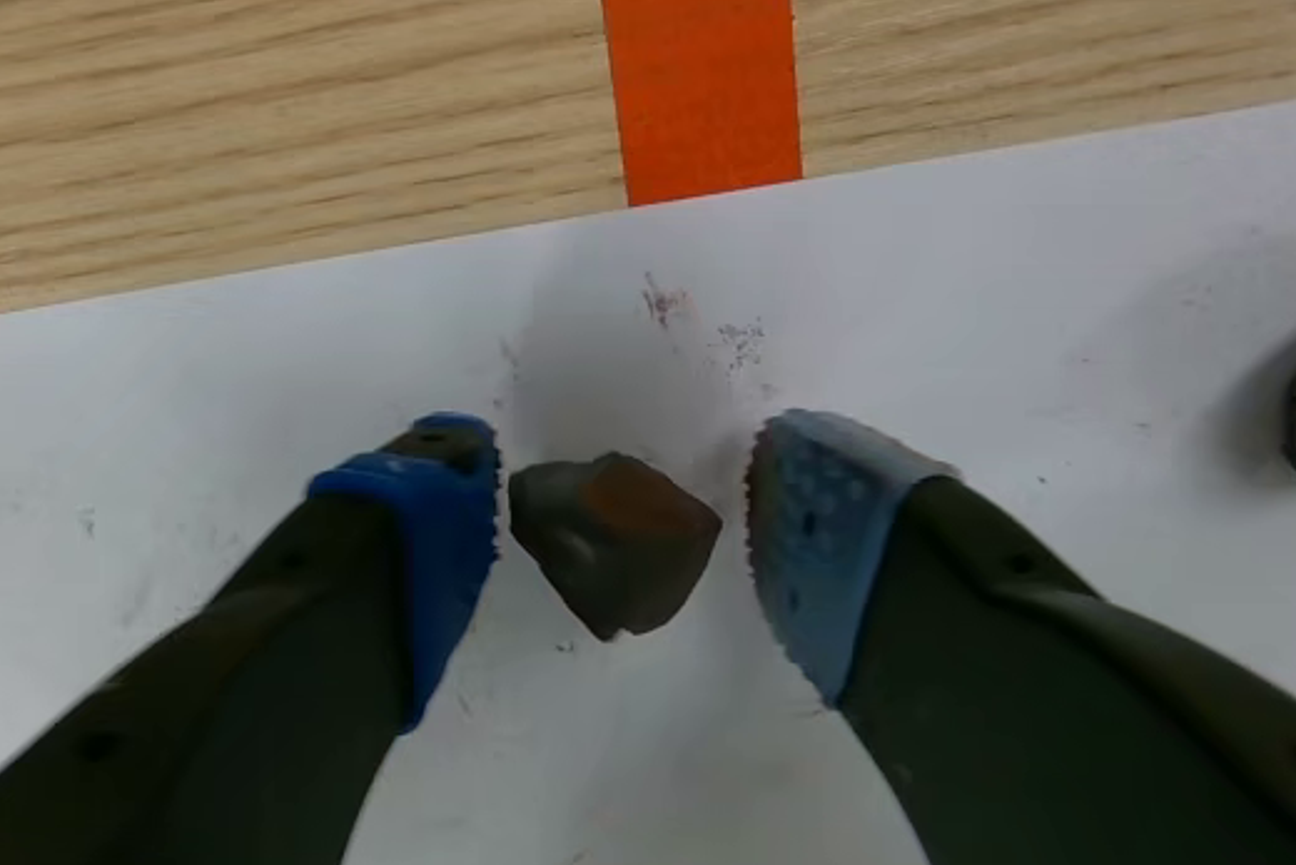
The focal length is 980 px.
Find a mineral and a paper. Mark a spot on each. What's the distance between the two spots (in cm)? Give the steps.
Mineral: at (609, 547), depth ≈ 12.3 cm
Paper: at (110, 567), depth ≈ 13.6 cm
Difference across the image ≈ 6.8 cm
Depth difference = 13.6 - 12.3 = 1.3 cm
Distance = sqrt(difference across the image^2 + depth difference^2) = sqrt(6.8^2 + 1.3^2) = 6.9 cm
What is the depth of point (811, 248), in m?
0.114
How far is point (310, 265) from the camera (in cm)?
11.8
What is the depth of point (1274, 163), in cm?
10.8
